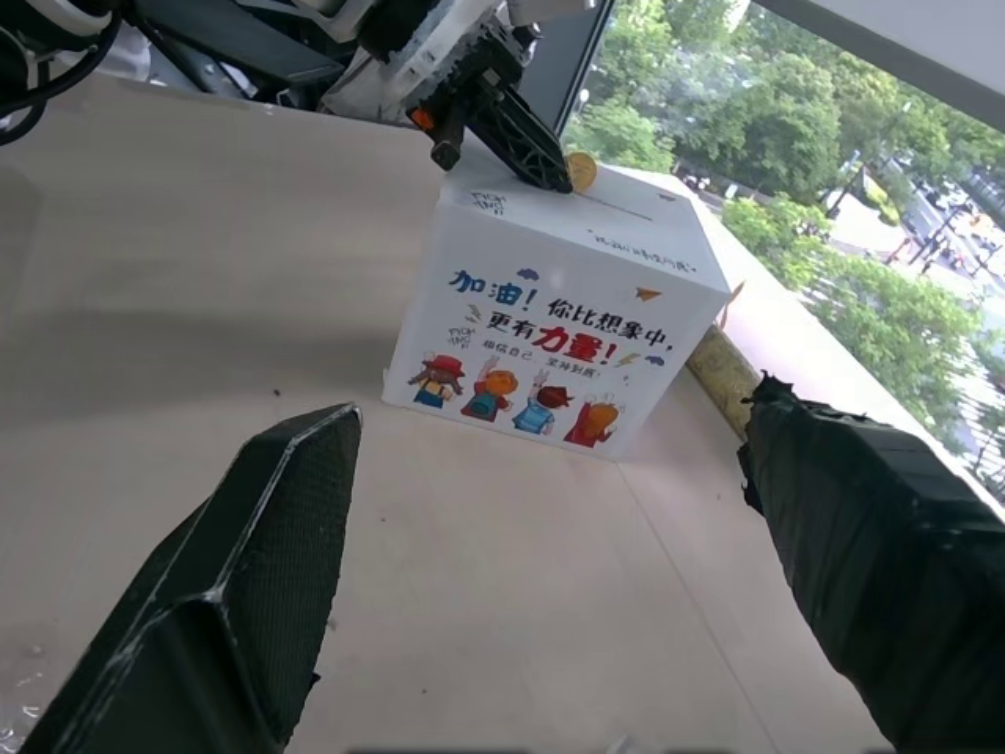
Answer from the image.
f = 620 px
Depth of the box @ (559, 310) from the viewer, in inches? Just the number.
14
Is the width of the box @ (559, 310) above 12 inches?
No
Checking: how far is the gold coin @ (581, 165) from my camera right now, in inches? Just the number.
15
